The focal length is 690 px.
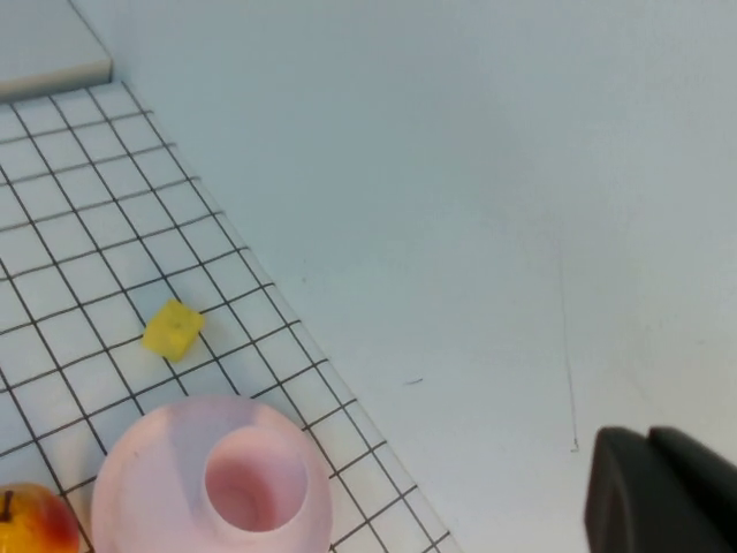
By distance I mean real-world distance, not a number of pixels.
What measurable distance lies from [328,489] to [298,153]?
296 millimetres

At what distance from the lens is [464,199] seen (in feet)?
1.588

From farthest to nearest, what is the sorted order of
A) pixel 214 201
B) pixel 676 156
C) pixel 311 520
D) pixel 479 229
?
pixel 214 201
pixel 311 520
pixel 479 229
pixel 676 156

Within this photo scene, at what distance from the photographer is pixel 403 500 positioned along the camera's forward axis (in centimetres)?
64.3

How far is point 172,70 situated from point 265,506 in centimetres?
44.3

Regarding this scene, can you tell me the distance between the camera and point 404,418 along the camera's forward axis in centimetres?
63.2

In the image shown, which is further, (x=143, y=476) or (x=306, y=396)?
(x=306, y=396)

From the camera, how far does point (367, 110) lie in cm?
52.2

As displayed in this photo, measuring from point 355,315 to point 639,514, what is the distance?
1.816 ft

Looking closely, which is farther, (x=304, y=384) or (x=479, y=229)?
(x=304, y=384)

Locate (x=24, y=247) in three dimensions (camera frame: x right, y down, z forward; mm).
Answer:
(-309, -35, 648)

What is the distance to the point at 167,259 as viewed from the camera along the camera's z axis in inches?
27.37

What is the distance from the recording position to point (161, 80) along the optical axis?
0.738 m

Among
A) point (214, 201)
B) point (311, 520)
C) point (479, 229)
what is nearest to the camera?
point (479, 229)

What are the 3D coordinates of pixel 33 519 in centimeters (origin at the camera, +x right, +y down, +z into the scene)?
(-21.1, 15.2, 45.5)

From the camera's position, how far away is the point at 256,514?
56.6 cm

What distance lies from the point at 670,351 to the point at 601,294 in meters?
0.051

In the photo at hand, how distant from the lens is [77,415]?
58.1cm

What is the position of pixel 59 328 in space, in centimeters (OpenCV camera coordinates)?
(-26.3, 3.9, 61.5)

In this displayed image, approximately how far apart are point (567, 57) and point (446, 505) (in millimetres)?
410

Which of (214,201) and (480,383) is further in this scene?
(214,201)

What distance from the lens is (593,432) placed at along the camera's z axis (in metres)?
0.472

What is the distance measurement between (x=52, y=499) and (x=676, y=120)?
0.457 metres
